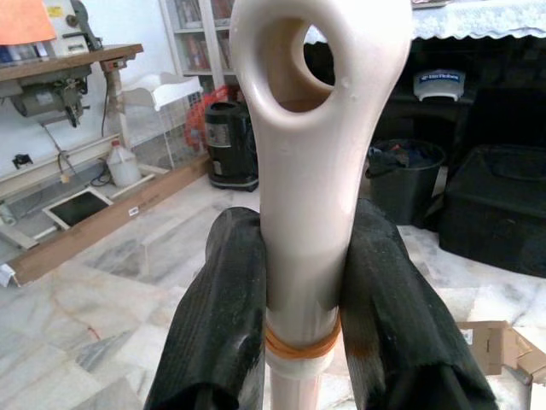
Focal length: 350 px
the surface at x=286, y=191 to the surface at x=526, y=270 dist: 1.267 m.
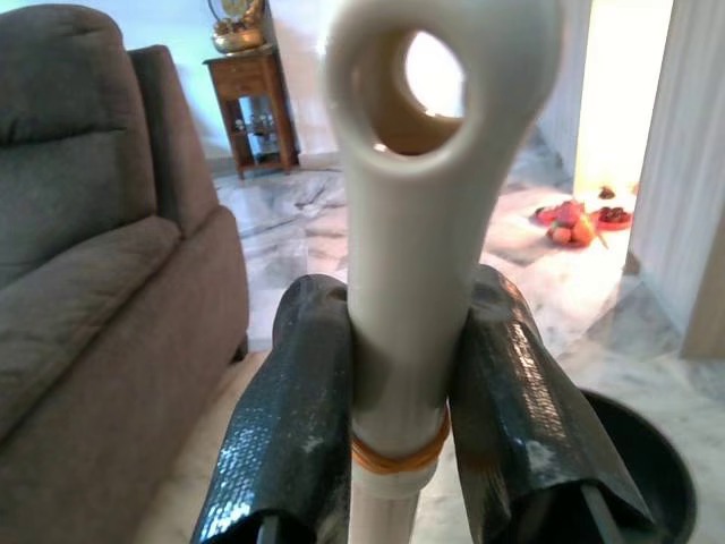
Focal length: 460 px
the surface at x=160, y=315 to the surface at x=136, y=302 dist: 0.055 m.
